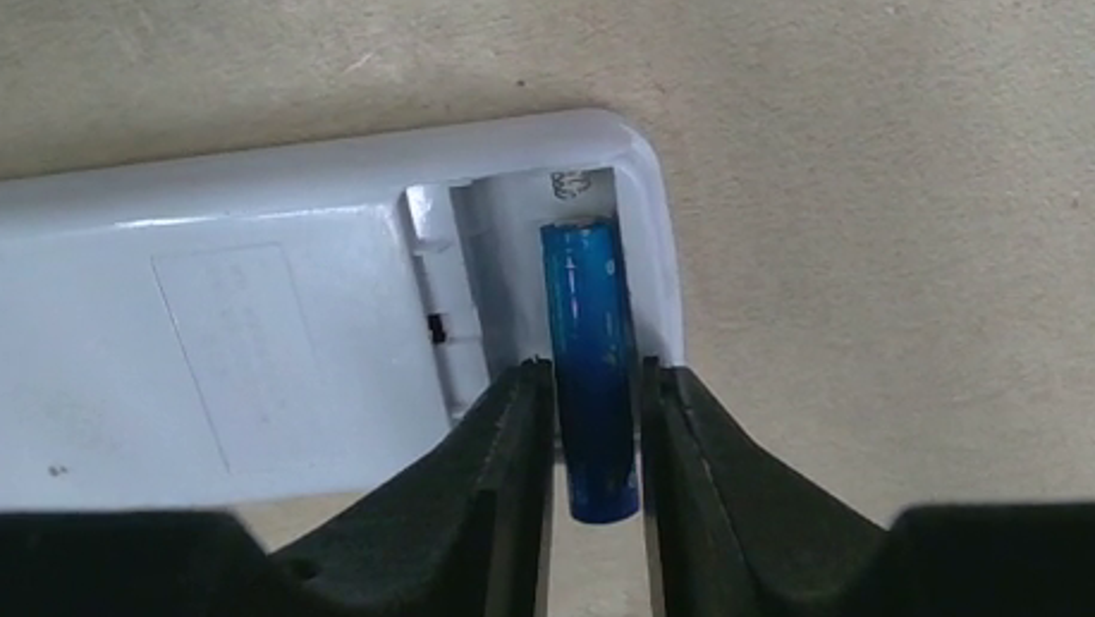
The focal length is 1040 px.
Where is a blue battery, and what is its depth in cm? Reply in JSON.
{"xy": [582, 245], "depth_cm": 13.8}
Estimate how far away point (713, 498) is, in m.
0.08
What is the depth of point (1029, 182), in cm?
15.5
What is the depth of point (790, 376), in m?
0.17
